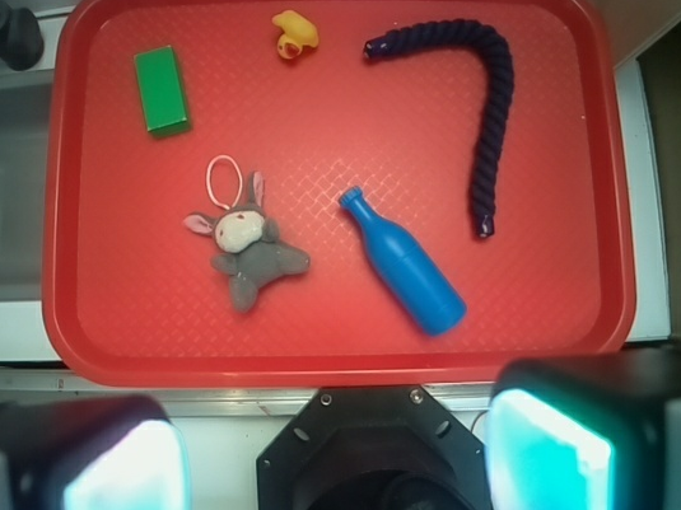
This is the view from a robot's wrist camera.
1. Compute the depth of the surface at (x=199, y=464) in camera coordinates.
It's 28.7 centimeters away.
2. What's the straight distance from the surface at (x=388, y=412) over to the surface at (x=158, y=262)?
Close to 19.0 centimeters.
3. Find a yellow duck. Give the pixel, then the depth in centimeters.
(x=294, y=34), 30.5 centimeters
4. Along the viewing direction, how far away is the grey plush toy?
The camera is 28.5 centimeters from the grey plush toy.
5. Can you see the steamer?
No.
